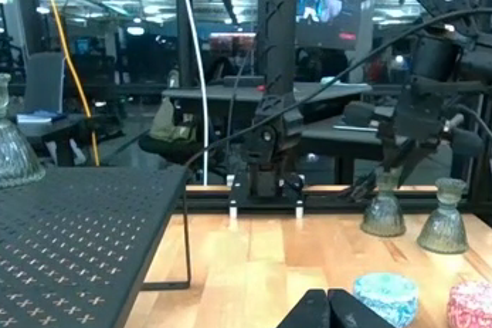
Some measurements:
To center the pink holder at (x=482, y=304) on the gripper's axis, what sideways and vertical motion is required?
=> 173 millimetres to the right, 151 millimetres down
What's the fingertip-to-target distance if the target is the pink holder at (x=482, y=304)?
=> 356 millimetres
